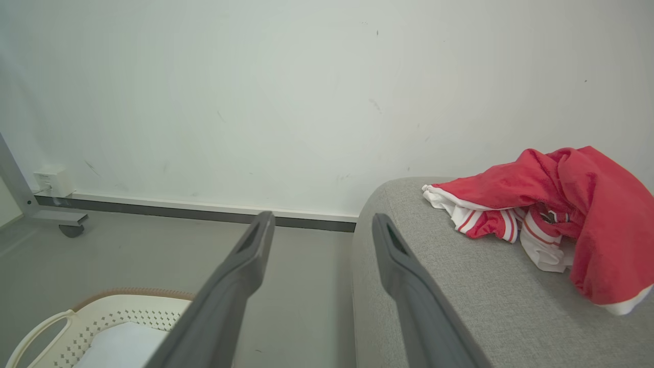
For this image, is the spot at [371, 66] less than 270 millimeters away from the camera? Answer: no
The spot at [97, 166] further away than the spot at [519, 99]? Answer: yes
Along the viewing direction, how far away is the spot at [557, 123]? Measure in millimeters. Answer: about 650 millimeters
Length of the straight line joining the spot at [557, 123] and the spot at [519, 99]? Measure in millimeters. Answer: about 138 millimeters
